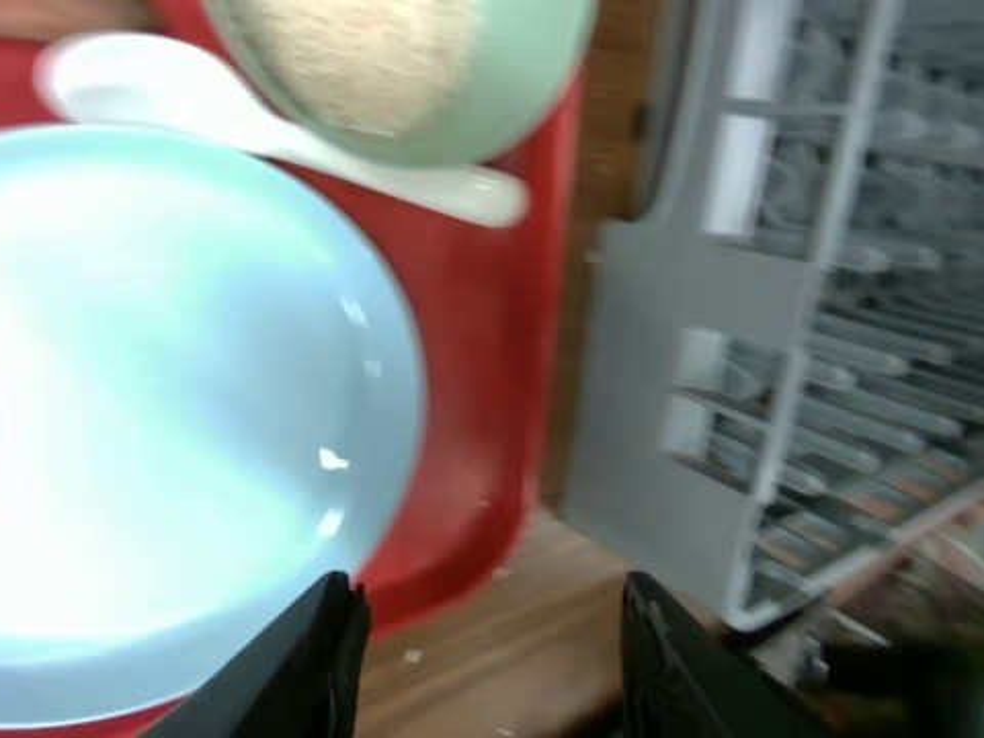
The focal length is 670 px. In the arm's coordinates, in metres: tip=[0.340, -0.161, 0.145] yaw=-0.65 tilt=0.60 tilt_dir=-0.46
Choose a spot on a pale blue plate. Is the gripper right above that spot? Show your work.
Pale blue plate: pixel (130, 361)
Going straight down, the gripper lands at: (227, 338)
Error right in the picture: about -0.029 m
Error up in the picture: about -0.002 m
Picture right, in the arm's axes = (cos(yaw), sin(yaw)) = (cos(-0.65), sin(-0.65)) = (0.796, -0.605)
Picture up, in the arm's axes = (-sin(yaw), cos(yaw)) = (0.605, 0.796)
Move = error right * picture right + error up * picture up = -0.029 * (0.796, -0.605) + (-0.002) * (0.605, 0.796) = (-0.024, 0.016) m
New position = tip + move = (0.340, -0.161) + (-0.024, 0.016) = (0.316, -0.145) m
Distance to move = sqrt((-0.024)^2 + 0.016^2) = 0.029 m
Lined up (within 0.02 m)? 0.029 >= 0.02, so no
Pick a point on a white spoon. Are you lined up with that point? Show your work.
White spoon: pixel (115, 78)
Going straight down, the gripper lands at: (227, 338)
Error right in the picture: about -0.022 m
Error up in the picture: about 0.076 m
Picture right, in the arm's axes = (cos(yaw), sin(yaw)) = (cos(-0.65), sin(-0.65)) = (0.796, -0.605)
Picture up, in the arm's axes = (-sin(yaw), cos(yaw)) = (0.605, 0.796)
Move = error right * picture right + error up * picture up = -0.022 * (0.796, -0.605) + 0.076 * (0.605, 0.796) = (0.028, 0.074) m
New position = tip + move = (0.340, -0.161) + (0.028, 0.074) = (0.368, -0.087) m
Distance to move = sqrt(0.028^2 + 0.074^2) = 0.079 m
Lined up (within 0.02 m)? 0.079 >= 0.02, so no
